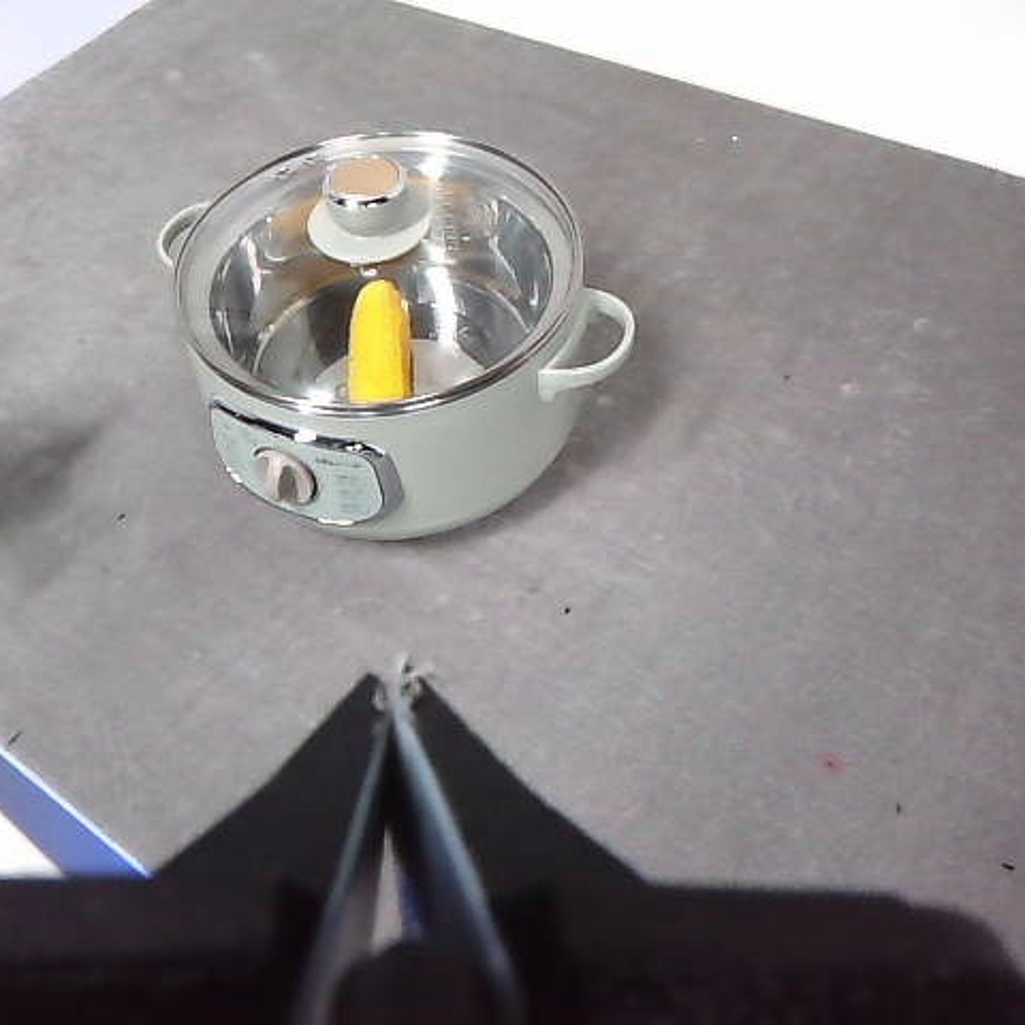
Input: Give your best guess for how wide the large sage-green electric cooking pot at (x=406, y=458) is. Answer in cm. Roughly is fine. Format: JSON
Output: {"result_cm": 24}
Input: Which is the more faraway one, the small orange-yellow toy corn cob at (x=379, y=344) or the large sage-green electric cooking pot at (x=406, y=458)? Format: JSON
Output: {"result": "small orange-yellow toy corn cob"}
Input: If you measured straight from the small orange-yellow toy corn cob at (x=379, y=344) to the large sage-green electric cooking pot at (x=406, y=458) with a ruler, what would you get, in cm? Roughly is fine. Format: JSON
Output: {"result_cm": 11}
